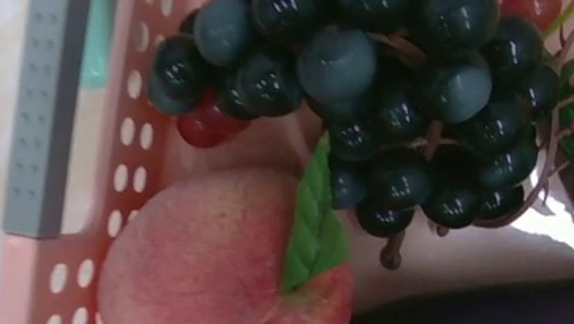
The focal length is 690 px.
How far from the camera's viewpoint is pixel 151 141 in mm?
231

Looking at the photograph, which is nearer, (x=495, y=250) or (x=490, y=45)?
(x=490, y=45)

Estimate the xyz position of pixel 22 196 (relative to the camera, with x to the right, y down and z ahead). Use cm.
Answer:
(-6.8, 0.9, 17.0)

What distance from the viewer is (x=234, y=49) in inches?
6.92

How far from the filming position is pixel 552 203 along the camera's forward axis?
23.2 centimetres

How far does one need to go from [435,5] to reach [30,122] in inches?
3.96

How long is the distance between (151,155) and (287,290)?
8.2cm

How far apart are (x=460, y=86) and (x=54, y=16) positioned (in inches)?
3.95

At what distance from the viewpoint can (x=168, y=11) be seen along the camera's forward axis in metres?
0.23

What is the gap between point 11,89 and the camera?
262mm

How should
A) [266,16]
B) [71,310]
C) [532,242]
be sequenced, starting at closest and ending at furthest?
1. [266,16]
2. [71,310]
3. [532,242]

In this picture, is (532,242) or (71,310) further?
(532,242)

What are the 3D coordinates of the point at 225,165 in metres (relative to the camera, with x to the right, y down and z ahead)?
(-0.023, 0.001, 0.246)

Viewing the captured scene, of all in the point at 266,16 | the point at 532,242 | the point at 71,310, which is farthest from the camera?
the point at 532,242

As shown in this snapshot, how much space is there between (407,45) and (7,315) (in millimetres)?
124

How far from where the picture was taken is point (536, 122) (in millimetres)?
218

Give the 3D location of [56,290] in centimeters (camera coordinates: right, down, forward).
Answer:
(-6.4, 3.5, 18.2)

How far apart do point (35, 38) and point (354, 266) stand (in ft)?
0.42

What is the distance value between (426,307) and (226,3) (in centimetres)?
10.4

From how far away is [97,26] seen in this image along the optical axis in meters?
0.19

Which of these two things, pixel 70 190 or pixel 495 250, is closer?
pixel 70 190

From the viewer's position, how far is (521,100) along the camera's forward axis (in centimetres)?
18.7

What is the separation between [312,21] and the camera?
166mm
